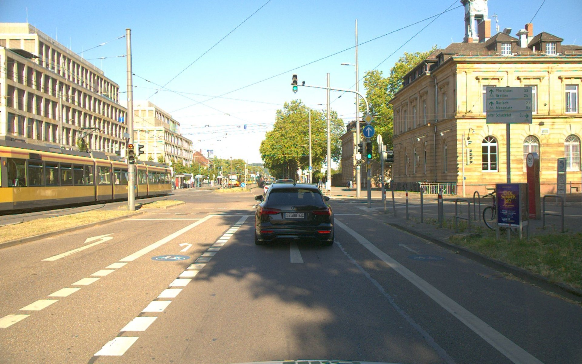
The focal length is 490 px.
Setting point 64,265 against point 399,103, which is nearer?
point 64,265

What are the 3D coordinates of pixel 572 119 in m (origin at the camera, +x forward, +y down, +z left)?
(39.09, -4.50, -22.11)

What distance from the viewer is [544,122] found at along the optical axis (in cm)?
3898

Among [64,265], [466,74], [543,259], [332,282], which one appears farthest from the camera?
[466,74]

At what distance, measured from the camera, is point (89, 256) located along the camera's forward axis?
31.8ft

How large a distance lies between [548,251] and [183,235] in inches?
350

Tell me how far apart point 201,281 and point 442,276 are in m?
3.86

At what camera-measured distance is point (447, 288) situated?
707cm

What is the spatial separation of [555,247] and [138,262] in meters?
7.72

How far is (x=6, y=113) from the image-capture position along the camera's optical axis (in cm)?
6814

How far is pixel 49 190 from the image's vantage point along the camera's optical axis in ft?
85.3

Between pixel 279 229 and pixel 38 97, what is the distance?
262ft

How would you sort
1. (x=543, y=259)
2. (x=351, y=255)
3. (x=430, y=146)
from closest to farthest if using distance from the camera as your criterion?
(x=543, y=259) → (x=351, y=255) → (x=430, y=146)

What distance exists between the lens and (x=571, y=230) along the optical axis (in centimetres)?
1219

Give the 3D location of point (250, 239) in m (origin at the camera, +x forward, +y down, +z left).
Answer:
(12.78, 1.49, 1.18)

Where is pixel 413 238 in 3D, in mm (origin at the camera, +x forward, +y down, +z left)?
(12647, 1474, -3033)

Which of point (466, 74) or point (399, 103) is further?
point (399, 103)

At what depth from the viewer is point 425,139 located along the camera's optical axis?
45.1 meters

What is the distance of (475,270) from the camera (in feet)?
28.0

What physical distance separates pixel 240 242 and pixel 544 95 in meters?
35.4

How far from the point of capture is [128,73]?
2438cm

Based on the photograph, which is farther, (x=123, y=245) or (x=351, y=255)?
(x=123, y=245)

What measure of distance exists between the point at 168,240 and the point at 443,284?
734 cm
